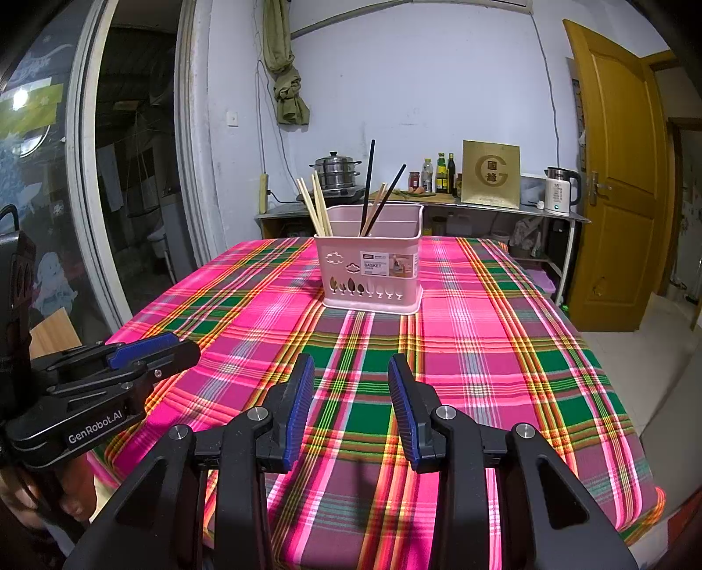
From pixel 480,253, how far is the pink plastic basket at 372,276? Round it.
35 centimetres
Nearer to camera: pixel 480,253, or the pink plastic basket at 372,276?
The pink plastic basket at 372,276
If you measured from the camera, how much farther would pixel 309,125 be than pixel 556,271? Round it.
39 centimetres
Calculate the distance from pixel 459,437 to pixel 220,169. Round it.
144 centimetres
